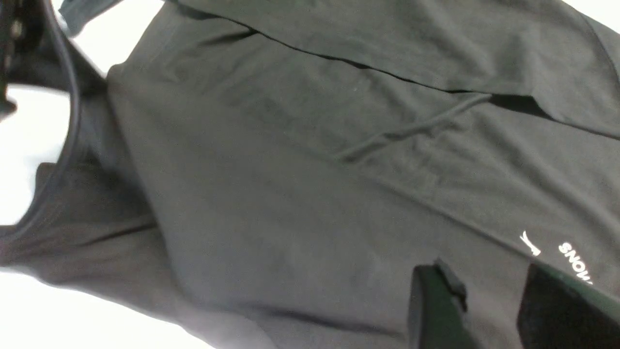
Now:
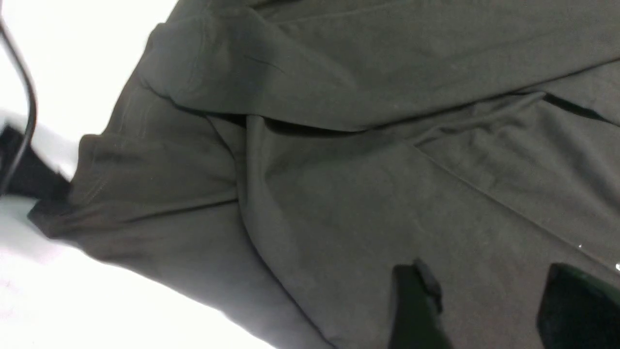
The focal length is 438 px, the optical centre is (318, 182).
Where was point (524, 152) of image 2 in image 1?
[464, 152]
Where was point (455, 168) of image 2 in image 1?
[402, 171]
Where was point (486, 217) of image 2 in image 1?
[433, 212]
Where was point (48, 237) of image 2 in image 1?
[3, 265]
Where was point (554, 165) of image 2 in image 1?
[492, 161]
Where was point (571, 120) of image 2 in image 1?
[504, 121]
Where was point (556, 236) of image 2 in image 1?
[501, 225]
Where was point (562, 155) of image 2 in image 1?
[499, 152]
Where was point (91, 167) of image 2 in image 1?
[50, 194]
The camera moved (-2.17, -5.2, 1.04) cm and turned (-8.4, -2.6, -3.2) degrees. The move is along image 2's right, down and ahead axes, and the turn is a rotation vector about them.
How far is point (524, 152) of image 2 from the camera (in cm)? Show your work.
Same point in image 1: (464, 152)
Lens distortion: small
Without the rotation = (464, 152) rotated by (8.4, 2.6, 3.2) degrees = (493, 94)
Parallax in y = 94 - 152 = -58 px
Pixels from centre = 94 - 182 = -88 px
Depth = (focal length * move down - pixels from centre * move ahead) / parallax = (438 * (-5.2) - (-88) * 1.04) / (-58) = (-2277.6 - (-91.52)) / (-58) = -2186.08 / (-58) = 37.7 cm
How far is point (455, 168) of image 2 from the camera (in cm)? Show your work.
Same point in image 1: (402, 171)
Lens distortion: small
Without the rotation = (402, 171) rotated by (8.4, 2.6, 3.2) degrees = (426, 111)
Parallax in y = 111 - 168 = -57 px
Pixels from centre = 111 - 182 = -71 px
Depth = (focal length * move down - pixels from centre * move ahead) / parallax = (438 * (-5.2) - (-71) * 1.04) / (-57) = (-2277.6 - (-73.84)) / (-57) = -2203.76 / (-57) = 38.7 cm
